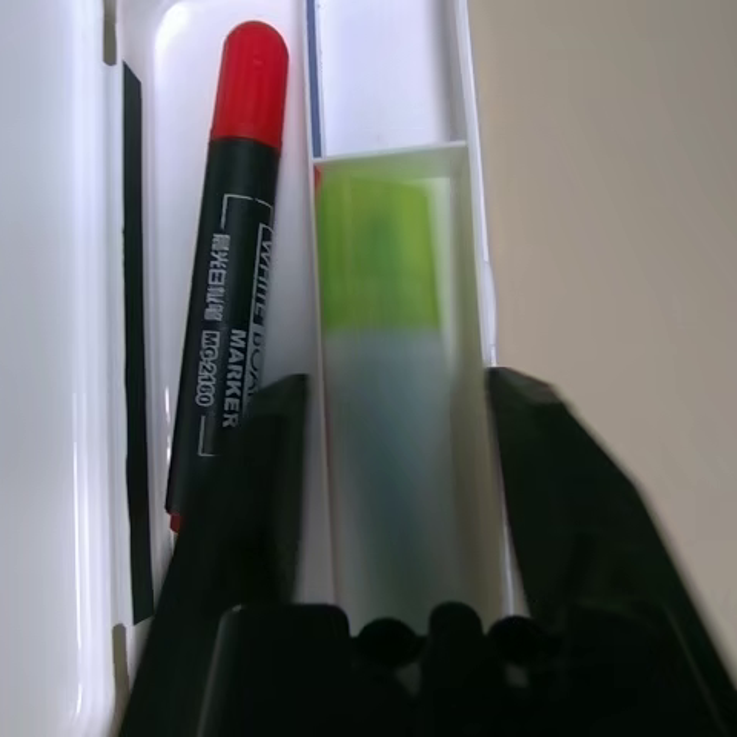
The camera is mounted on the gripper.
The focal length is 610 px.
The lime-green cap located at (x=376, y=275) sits 0.139 m from the camera.
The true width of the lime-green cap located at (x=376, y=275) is 0.026 m.
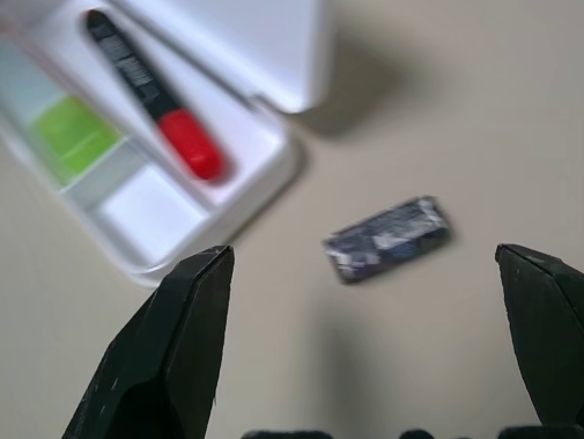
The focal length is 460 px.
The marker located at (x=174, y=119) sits 0.194 m from the camera.
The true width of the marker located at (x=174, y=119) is 0.013 m.
